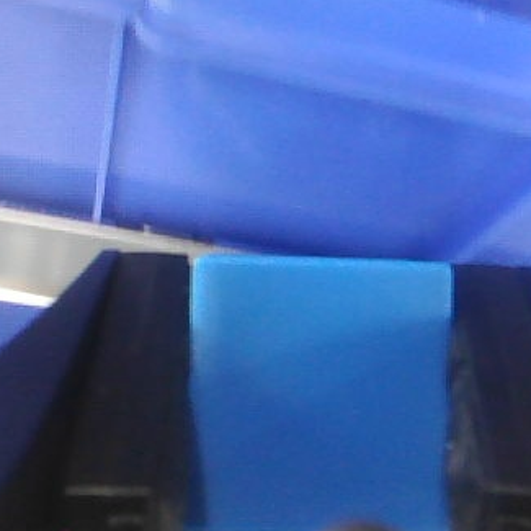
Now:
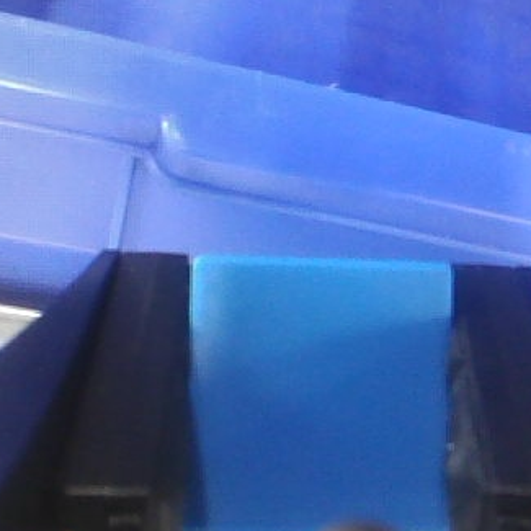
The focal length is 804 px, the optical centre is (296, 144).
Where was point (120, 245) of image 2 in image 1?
[111, 140]
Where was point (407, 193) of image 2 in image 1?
[361, 49]
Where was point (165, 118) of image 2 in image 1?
out of view
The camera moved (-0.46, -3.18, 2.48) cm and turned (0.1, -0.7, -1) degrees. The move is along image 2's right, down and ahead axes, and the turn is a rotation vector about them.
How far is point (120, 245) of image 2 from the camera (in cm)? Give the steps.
Same point in image 1: (111, 140)
Lens distortion: small
Corrected for the turn = (111, 140) rotated by (-0.1, 0.7, 1) degrees = (121, 138)
Disparity in y = 138 - 245 = -107 px
Pixels from centre = 138 - 144 = -6 px
Depth = (focal length * move down - pixels from centre * move ahead) / disparity = (804 * (-3.18) - (-6) * 2.48) / (-107) = (-2556.72 - (-14.88)) / (-107) = -2541.84 / (-107) = 23.8 cm
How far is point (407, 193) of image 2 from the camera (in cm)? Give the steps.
Same point in image 1: (361, 49)
Lens distortion: small
Corrected for the turn = (361, 49) rotated by (-0.1, 0.7, 1) degrees = (373, 52)
Disparity in y = 52 - 193 = -141 px
Pixels from centre = 52 - 144 = -92 px
Depth = (focal length * move down - pixels from centre * move ahead) / disparity = (804 * (-3.18) - (-92) * 2.48) / (-141) = (-2556.72 - (-228.16)) / (-141) = -2328.56 / (-141) = 16.5 cm
